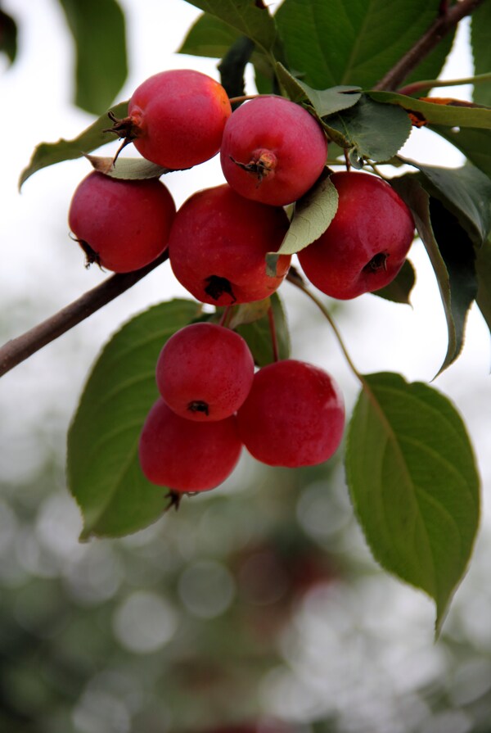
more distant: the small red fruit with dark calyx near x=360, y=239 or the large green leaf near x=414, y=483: The large green leaf
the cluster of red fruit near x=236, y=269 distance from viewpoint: 23.9 centimetres
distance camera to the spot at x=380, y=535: 31.9 centimetres
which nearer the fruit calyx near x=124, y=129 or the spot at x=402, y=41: The fruit calyx near x=124, y=129
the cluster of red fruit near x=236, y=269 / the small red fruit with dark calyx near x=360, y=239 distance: 2.6 centimetres
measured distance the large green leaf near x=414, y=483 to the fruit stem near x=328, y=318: 5.0 centimetres
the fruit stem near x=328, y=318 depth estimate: 32.4 centimetres
